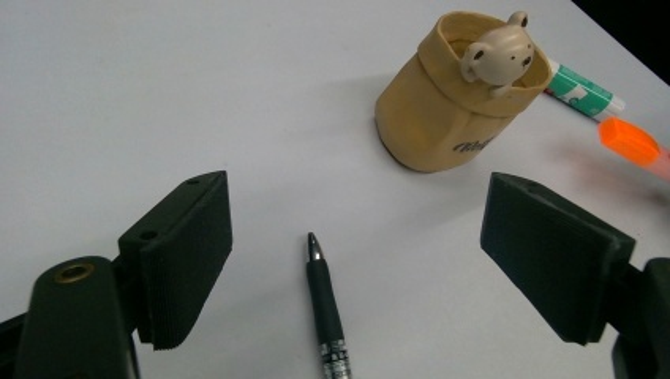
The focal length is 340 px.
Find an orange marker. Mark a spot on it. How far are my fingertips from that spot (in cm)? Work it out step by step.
Where the fingertips would meet: at (364, 212), depth: about 11.4 cm
Orange marker: at (626, 139), depth: about 25.0 cm
Forward = object depth - fingertip depth = 25.0 - 11.4 = 13.6 cm
Right of the fingertips: about 20.4 cm
Down from the fingertips: about -4.4 cm
Straight-line distance = sqrt(forward^2 + right^2 + down^2) = sqrt(13.6^2 + 20.4^2 + (-4.4)^2) = 24.9 cm
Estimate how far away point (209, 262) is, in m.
0.09
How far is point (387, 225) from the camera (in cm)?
20.4
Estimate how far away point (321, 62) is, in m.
0.27
